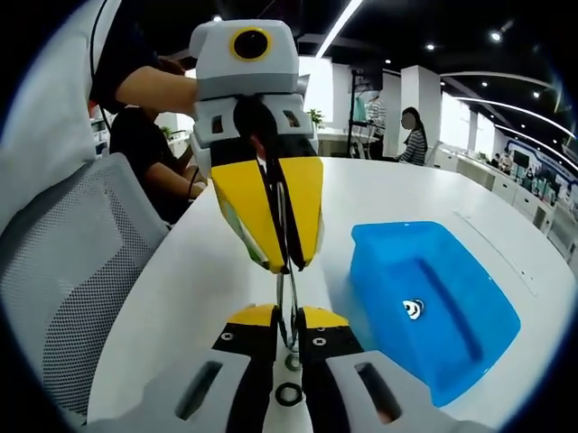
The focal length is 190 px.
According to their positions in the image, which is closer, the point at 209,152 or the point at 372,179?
the point at 209,152

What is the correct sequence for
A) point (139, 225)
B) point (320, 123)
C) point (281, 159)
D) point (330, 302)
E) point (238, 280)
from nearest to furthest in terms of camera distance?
1. point (281, 159)
2. point (330, 302)
3. point (238, 280)
4. point (139, 225)
5. point (320, 123)

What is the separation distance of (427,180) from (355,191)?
0.355 m

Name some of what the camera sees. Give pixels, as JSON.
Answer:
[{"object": "tweezers", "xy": [287, 308]}]

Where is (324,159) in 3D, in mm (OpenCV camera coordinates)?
(128, -229, 671)

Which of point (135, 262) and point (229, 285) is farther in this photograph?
point (135, 262)

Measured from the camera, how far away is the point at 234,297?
6.39 inches

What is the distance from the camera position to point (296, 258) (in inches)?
2.75

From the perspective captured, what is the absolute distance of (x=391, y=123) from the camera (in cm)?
366.0

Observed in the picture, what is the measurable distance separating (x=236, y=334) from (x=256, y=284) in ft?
0.356

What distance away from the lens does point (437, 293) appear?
147 millimetres

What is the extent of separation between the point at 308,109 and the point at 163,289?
4.426 m

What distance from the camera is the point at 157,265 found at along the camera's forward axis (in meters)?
0.189

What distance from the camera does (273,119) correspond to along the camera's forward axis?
0.106m

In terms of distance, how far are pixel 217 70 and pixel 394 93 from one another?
5.069 metres

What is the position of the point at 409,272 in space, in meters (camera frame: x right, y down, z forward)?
(0.135, 0.059, 0.180)

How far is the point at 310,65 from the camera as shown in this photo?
321.2cm

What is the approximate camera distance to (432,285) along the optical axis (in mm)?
159
